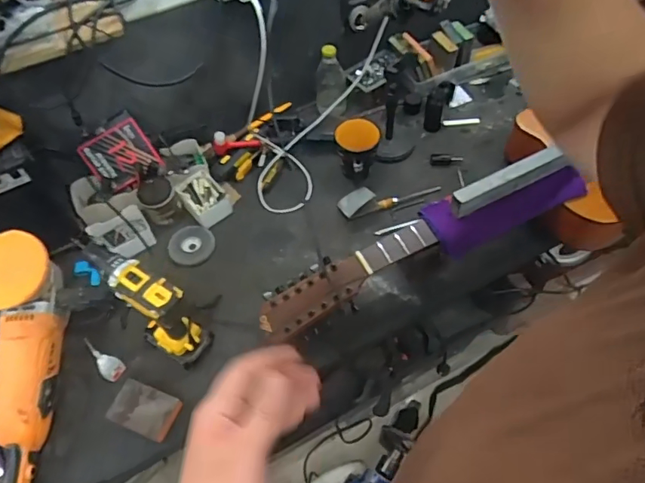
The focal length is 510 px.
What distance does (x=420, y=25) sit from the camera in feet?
3.753

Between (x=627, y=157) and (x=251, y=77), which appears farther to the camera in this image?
(x=251, y=77)

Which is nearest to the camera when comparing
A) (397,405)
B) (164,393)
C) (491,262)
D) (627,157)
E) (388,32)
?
(627,157)

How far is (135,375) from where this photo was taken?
868 mm

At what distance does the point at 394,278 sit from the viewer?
93.4 centimetres

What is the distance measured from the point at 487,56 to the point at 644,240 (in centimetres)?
102.1

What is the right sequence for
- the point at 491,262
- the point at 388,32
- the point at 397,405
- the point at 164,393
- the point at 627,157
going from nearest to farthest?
the point at 627,157 → the point at 164,393 → the point at 491,262 → the point at 388,32 → the point at 397,405

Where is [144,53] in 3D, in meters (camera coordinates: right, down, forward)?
(-0.334, -0.354, 0.942)

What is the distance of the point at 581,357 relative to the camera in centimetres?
29.0

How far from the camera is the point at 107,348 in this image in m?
0.932

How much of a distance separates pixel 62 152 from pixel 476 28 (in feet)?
3.249

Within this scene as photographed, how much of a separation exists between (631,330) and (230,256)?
80.3 centimetres

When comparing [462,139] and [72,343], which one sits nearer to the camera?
[72,343]

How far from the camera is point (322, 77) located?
1.112 m

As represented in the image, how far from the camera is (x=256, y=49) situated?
949mm

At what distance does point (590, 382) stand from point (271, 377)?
0.226 metres

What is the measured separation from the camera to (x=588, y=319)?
1.015 feet

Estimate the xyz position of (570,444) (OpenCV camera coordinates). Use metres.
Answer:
(0.122, 0.100, 0.252)

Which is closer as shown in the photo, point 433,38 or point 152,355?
point 152,355

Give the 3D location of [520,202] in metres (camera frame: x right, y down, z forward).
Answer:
(0.343, -0.068, 0.887)

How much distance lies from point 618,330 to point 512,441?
0.087 metres

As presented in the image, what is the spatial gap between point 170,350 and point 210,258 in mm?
206

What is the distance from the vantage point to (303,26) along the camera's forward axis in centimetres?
104.8
